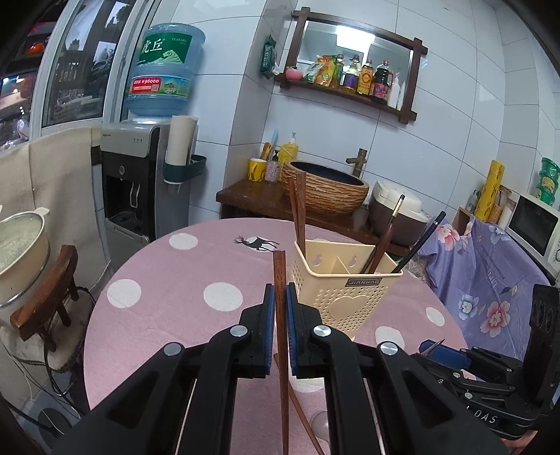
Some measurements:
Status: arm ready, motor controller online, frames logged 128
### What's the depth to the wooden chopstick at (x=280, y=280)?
130 mm

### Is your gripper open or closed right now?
Nearly closed, around a thin stick.

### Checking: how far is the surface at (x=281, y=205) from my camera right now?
807 mm

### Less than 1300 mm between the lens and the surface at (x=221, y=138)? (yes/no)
yes

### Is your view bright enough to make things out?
Yes, the scene is brightly lit and easy to make out.

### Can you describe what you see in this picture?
I see a kitchen-like room with a pink table dotted with white circles, a cream holder with sticks in it, a water dispenser, and a shelf of bottles on a tiled wall.

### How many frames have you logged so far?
I have logged 128 frames.

